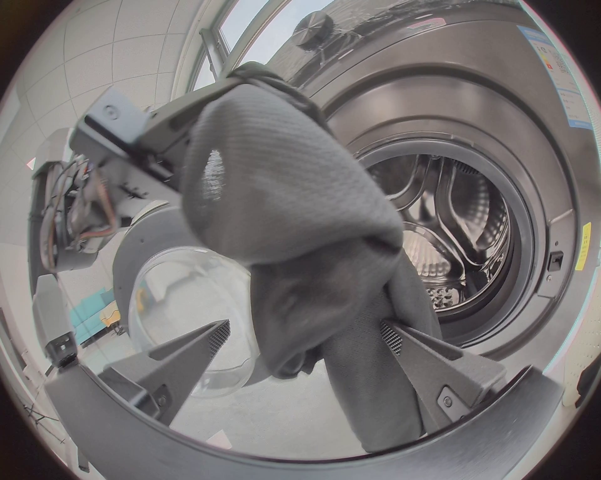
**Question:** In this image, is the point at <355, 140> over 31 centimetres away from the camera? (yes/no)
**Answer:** No

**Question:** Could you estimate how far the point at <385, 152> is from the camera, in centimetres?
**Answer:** Around 15.0 centimetres

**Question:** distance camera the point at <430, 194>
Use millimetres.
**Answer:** Around 337 millimetres

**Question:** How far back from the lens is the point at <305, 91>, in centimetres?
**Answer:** Around 16.3 centimetres

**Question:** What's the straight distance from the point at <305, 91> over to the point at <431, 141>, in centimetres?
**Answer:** Around 16.1 centimetres

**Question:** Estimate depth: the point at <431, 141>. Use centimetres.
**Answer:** Around 11.5 centimetres

